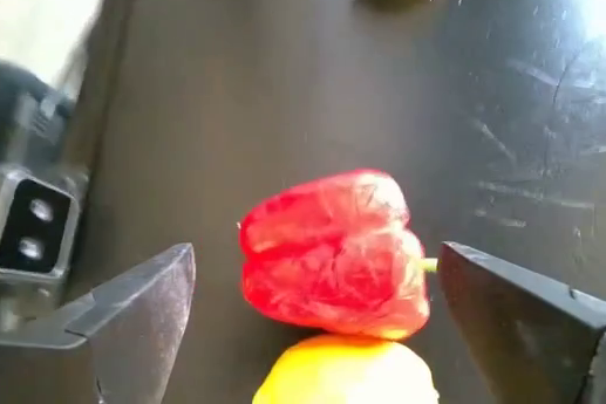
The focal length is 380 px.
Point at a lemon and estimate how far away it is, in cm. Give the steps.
Pixel: (349, 369)
Endpoints: (271, 369), (429, 369)
Span in the image = 429 - 271 = 158 px
Actual span ≈ 6.3 cm
Distance = focal length × actual span / span in the image = 380 × 6.3 / 158 = 15.2 cm
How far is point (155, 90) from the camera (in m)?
0.232
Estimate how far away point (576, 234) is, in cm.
19.5
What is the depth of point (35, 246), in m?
0.178
